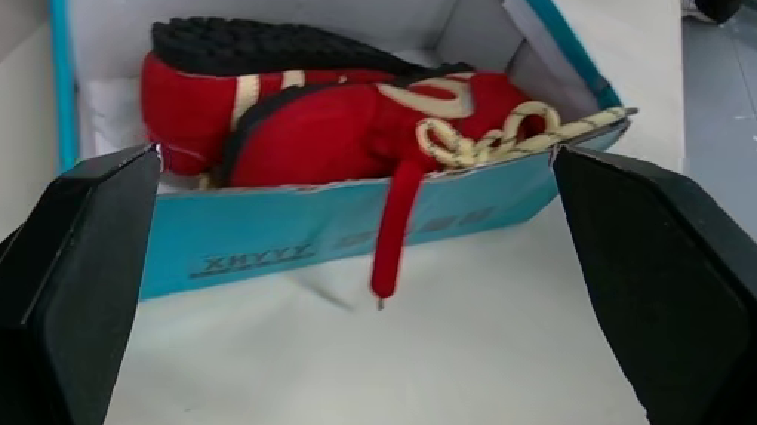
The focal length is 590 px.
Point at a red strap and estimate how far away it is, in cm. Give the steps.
Position in the image: (405, 185)
Edges: (377, 296), (412, 158)
Span in the image = √((412 - 377)² + (296 - 158)²) = 142 px
True span ≈ 5.1 cm
Depth = focal length × true span / span in the image = 590 × 5.1 / 142 = 21.2 cm
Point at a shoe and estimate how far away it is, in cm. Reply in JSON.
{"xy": [211, 67], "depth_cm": 21.7}
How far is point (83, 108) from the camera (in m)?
0.274
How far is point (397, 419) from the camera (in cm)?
21.8
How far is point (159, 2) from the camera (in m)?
0.254
